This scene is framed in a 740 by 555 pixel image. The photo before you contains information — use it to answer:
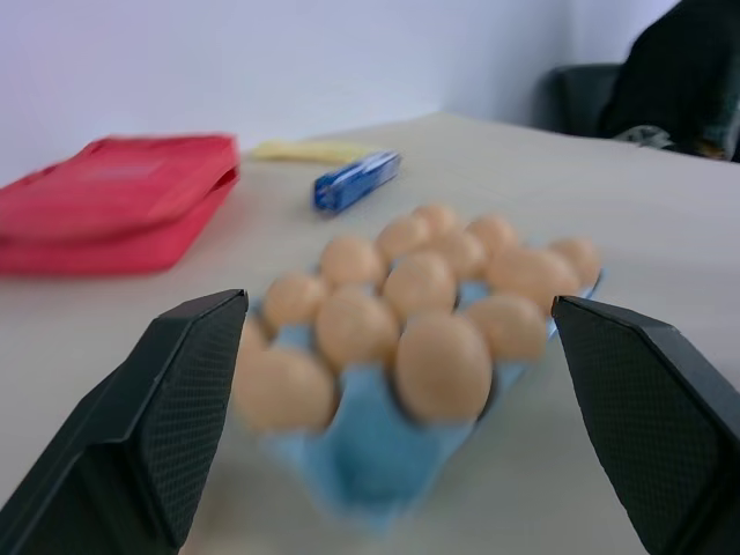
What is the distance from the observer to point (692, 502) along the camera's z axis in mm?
61

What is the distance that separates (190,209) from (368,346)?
23.2cm

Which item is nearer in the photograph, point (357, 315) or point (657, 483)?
point (657, 483)

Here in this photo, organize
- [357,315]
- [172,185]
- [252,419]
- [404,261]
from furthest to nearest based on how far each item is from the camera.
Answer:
[172,185] > [404,261] > [357,315] > [252,419]

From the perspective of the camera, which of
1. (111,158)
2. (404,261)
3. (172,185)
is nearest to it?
(404,261)

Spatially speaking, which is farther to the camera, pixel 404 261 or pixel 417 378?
pixel 404 261

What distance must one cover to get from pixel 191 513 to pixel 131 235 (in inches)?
12.69

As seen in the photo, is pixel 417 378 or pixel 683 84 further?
pixel 683 84

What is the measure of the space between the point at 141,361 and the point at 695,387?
0.259 feet

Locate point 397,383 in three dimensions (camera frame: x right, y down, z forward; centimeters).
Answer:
(1.3, 4.6, 19.8)

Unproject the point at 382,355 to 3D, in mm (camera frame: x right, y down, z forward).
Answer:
(6, 35, 209)

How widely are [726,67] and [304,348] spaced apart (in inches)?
41.34

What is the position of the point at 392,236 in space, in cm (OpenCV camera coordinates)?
(1.7, -2.9, 31.3)

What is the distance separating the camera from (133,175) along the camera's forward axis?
1.340 feet

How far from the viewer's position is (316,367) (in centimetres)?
19.7

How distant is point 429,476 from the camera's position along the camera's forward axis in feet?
0.546

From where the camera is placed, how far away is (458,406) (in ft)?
0.588

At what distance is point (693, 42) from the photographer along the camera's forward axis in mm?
869

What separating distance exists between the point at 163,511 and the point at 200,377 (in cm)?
2.0

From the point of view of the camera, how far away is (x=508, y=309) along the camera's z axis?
20.7cm

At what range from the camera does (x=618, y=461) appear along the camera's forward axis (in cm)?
7.7

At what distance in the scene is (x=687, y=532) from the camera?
0.202ft
